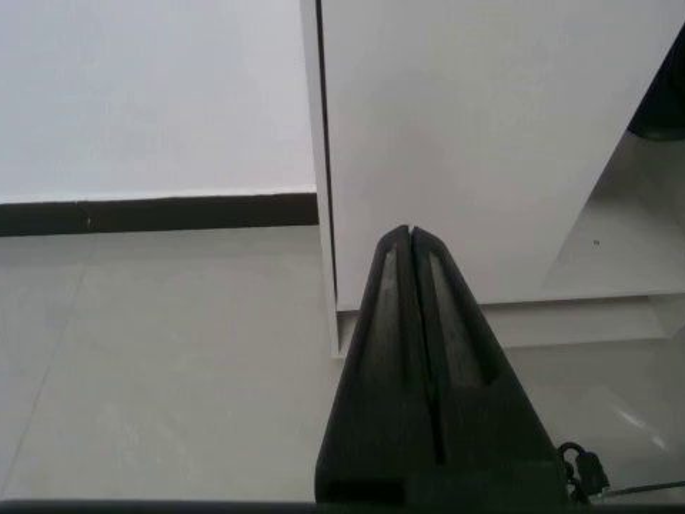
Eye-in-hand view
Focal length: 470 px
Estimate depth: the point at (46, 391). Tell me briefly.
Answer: Around 0.59 meters.
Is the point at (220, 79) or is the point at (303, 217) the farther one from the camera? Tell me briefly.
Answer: the point at (303, 217)
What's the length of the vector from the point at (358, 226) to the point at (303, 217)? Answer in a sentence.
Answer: It's about 0.33 meters.
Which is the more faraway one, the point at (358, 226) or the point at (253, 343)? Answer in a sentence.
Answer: The point at (253, 343) lies farther out.
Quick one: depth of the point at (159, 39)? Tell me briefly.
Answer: Maybe 0.52 meters.
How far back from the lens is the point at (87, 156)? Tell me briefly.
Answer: 0.63 meters or so.
